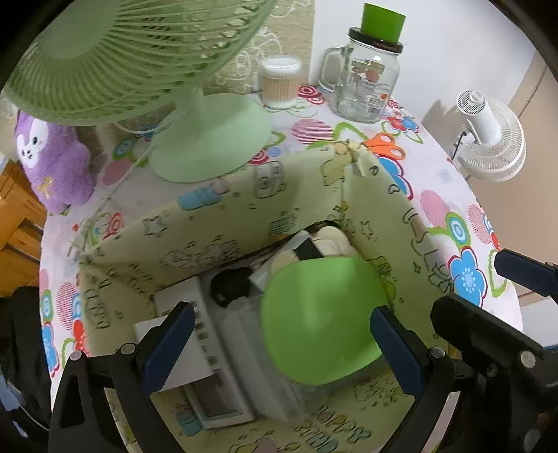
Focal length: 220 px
camera to the surface at x=306, y=280 distance pls
Answer in a sentence.
The depth is 113 millimeters.
Depth check: which is nearer the camera, the surface at x=203, y=321 or the surface at x=173, y=227? Tell me briefly.
The surface at x=173, y=227, by the look of it.
How far apart are the surface at x=144, y=347 and the surface at x=203, y=321 in real space, point to point? Tell me briefly.
roughly 77 millimeters
